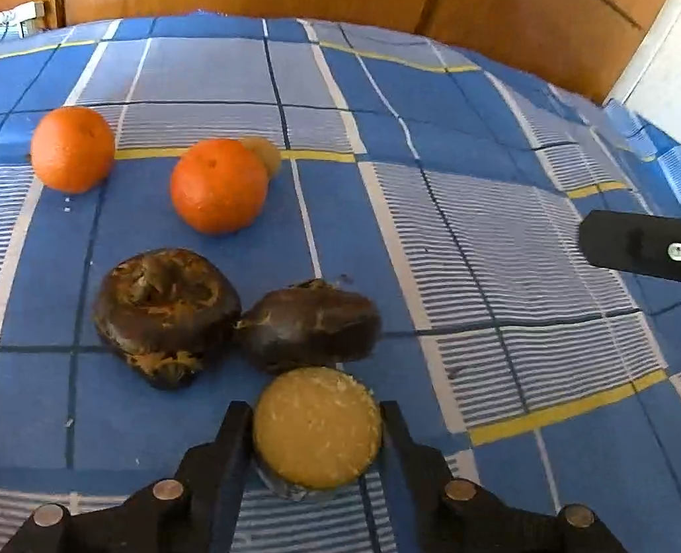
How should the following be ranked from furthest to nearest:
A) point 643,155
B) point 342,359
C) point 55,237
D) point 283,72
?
point 643,155 > point 283,72 > point 55,237 > point 342,359

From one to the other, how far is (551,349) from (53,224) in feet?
0.778

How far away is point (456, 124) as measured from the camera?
0.281 meters

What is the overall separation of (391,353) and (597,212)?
9.2 cm

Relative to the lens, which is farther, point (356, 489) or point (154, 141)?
point (154, 141)

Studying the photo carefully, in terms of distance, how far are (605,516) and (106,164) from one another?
274 millimetres

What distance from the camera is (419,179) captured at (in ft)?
0.737

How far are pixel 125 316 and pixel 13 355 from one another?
0.053 m

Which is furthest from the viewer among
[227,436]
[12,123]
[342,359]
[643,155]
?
[643,155]

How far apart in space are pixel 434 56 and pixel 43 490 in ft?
1.405

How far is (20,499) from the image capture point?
0.266ft

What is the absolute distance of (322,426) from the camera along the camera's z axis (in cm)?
10.0

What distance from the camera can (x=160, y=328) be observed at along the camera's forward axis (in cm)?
11.0

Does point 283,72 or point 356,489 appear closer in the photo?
point 356,489

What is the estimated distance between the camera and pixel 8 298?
118 mm

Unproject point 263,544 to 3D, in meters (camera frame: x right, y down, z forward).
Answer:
(-0.022, 0.079, 0.100)

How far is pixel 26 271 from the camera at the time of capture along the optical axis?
12.7cm

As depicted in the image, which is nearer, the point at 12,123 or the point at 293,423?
the point at 293,423

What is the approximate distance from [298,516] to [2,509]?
9.6 centimetres

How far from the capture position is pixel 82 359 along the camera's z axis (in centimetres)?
11.7

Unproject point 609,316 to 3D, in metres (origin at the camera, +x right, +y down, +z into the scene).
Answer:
(0.164, 0.021, 0.208)

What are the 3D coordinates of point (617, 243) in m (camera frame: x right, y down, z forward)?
(0.086, -0.012, 0.104)

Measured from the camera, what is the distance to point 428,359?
156mm
